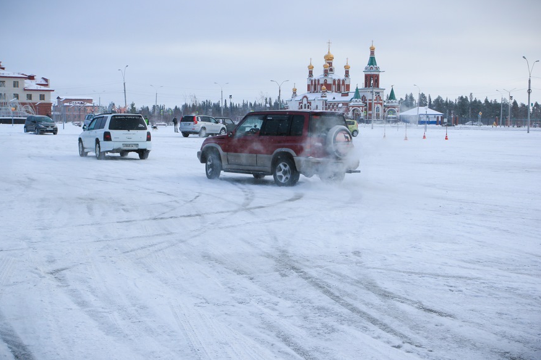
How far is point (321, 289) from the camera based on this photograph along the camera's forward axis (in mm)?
5495

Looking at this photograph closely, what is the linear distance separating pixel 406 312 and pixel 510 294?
4.10 feet

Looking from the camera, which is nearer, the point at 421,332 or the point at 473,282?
the point at 421,332

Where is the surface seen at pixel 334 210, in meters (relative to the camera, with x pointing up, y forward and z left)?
(-0.57, 10.18, -1.21)

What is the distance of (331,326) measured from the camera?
453 cm

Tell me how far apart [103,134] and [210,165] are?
7.68 metres

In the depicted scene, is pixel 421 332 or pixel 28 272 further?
pixel 28 272

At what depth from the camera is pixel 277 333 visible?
4.38m

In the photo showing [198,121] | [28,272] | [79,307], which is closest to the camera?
[79,307]

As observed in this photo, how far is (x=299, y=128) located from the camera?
1331 cm

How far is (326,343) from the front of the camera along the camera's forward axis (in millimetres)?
4201

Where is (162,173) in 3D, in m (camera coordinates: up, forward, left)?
(0.19, 16.48, 3.32)

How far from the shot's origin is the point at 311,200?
37.2 ft

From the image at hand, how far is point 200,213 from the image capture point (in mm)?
9763

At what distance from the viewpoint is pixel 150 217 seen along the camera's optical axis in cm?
938

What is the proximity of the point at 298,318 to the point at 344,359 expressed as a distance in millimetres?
829

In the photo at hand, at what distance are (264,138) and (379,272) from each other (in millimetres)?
8149

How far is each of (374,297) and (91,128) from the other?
19.6 metres

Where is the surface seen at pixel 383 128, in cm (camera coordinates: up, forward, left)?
(763, 7972, -1670)

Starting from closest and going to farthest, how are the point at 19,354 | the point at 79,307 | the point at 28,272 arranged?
the point at 19,354 < the point at 79,307 < the point at 28,272

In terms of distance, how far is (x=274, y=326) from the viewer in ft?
14.8

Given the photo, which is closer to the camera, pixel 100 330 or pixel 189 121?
pixel 100 330

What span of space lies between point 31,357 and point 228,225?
4.96 meters
